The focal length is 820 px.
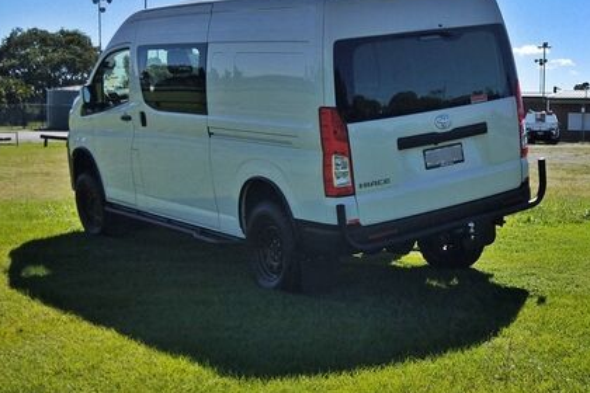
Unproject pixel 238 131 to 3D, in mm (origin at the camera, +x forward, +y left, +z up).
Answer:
(6979, 486, 559)

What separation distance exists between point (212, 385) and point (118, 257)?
4.13 m

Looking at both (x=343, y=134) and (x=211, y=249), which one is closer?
(x=343, y=134)

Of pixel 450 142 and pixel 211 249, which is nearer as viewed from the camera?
pixel 450 142

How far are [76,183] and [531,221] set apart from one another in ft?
19.7

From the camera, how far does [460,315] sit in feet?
19.9

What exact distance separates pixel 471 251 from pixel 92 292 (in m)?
3.45

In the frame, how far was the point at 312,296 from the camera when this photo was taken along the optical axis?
6.75 metres

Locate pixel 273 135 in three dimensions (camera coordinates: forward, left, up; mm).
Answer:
(6571, 175, 493)

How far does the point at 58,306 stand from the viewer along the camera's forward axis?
6.63 meters

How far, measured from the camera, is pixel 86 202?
1010 centimetres

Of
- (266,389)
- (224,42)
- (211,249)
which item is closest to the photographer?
(266,389)

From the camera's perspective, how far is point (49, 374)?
502cm

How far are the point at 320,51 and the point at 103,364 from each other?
9.01 feet

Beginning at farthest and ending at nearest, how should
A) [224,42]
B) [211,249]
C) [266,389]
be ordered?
[211,249] > [224,42] > [266,389]

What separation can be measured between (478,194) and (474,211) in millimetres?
146

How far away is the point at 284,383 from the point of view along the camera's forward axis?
188 inches

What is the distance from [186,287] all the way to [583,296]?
333 centimetres

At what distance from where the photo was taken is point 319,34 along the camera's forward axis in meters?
6.19

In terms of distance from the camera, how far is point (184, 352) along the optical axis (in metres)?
5.39

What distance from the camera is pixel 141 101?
27.8ft

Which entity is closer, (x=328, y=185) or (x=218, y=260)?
(x=328, y=185)

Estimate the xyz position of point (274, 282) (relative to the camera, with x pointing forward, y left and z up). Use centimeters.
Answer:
(692, 17, -73)
